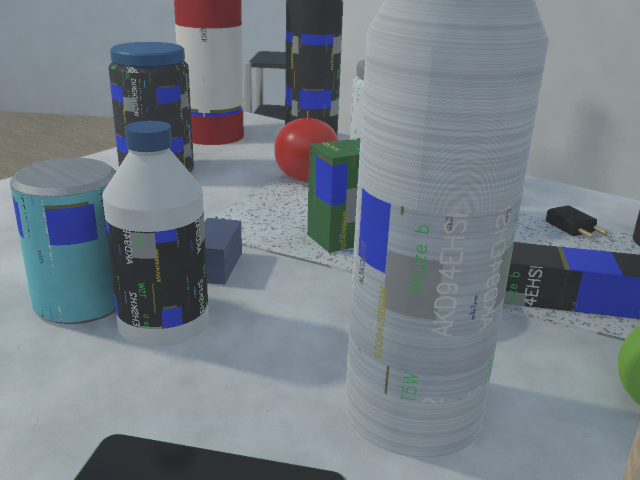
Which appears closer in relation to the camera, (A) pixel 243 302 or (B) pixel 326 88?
(A) pixel 243 302

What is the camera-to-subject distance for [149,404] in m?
0.422

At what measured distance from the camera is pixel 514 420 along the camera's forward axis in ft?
1.374

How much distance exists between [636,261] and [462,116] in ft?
1.032

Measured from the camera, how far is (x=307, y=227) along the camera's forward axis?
2.130 feet

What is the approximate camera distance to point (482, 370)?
14.77 inches

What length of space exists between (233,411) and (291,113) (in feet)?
1.887

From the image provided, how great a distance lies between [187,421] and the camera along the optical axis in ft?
1.341

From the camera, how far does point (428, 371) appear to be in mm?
361

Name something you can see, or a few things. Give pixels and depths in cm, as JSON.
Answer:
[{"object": "jar", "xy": [152, 93], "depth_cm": 72.6}, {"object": "charger", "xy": [573, 221], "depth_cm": 66.6}]

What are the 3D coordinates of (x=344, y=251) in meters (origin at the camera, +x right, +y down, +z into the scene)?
(0.023, 0.011, 0.624)

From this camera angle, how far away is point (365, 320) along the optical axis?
37.0 centimetres

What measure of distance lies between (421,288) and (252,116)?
2.519ft

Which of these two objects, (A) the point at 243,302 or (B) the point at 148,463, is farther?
(A) the point at 243,302

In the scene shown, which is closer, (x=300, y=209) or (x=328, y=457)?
(x=328, y=457)

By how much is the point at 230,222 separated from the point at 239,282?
0.063m

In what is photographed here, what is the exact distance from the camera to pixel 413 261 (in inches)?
13.20

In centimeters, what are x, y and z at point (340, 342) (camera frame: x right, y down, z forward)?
(1.5, 7.6, 49.1)
